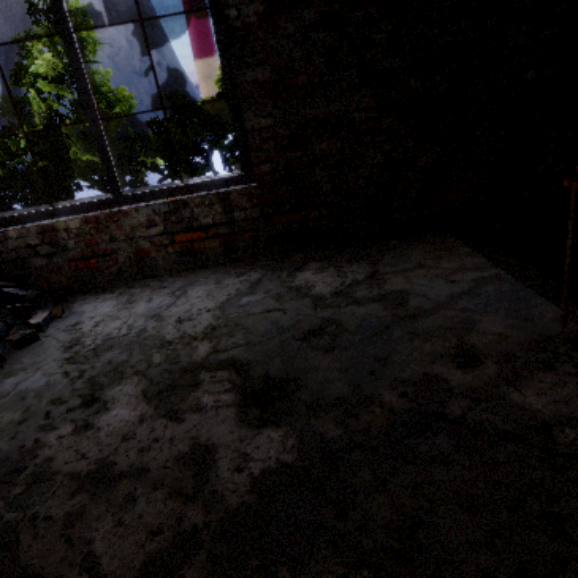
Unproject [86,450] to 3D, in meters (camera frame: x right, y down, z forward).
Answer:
(-1.02, 0.82, 2.49)

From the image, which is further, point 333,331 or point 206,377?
point 333,331

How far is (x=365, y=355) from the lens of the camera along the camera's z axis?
293 centimetres

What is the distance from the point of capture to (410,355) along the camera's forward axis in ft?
9.34

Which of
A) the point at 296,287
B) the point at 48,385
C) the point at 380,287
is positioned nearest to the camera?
the point at 48,385

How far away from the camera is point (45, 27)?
66.5 ft

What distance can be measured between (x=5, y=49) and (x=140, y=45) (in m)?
19.0

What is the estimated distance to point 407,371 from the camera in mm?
2694

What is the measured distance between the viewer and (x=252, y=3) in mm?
4381

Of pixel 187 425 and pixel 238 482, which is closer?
pixel 238 482

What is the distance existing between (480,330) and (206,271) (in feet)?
9.23

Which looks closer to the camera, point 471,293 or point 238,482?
point 238,482

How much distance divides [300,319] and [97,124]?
2665 mm

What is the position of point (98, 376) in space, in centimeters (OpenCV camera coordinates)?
(-122, 58, 325)

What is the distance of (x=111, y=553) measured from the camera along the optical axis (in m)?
1.83

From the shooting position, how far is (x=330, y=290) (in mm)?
3985

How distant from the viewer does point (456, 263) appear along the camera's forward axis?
13.4 ft

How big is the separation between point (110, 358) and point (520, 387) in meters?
2.59

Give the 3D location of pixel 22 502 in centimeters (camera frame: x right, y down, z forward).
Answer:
(-119, 96, 219)

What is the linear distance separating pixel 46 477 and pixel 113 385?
2.68 ft

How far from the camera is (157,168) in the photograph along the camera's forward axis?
23137 millimetres

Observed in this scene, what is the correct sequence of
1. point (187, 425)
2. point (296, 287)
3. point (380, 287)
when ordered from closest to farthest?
point (187, 425) → point (380, 287) → point (296, 287)

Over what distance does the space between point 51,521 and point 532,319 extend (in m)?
2.76
